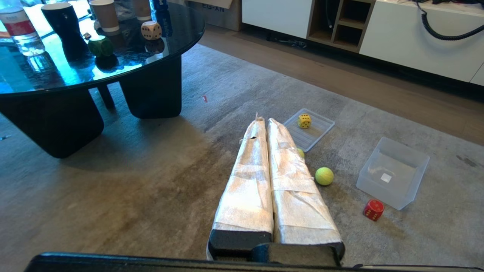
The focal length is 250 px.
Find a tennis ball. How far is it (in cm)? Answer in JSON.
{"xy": [325, 175], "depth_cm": 88.8}
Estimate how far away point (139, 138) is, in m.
1.109
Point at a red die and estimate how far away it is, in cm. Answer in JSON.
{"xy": [375, 208], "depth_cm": 79.3}
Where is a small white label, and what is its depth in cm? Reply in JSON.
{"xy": [385, 176], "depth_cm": 95.0}
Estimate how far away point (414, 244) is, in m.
0.757
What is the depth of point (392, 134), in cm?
113.8
